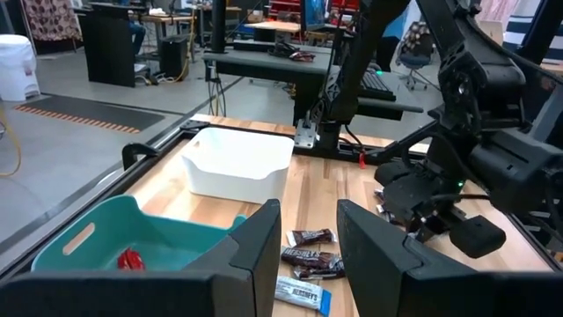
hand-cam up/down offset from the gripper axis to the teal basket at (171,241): Down: 18.7 cm.
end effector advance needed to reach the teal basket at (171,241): 24.0 cm.
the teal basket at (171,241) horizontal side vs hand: Left.
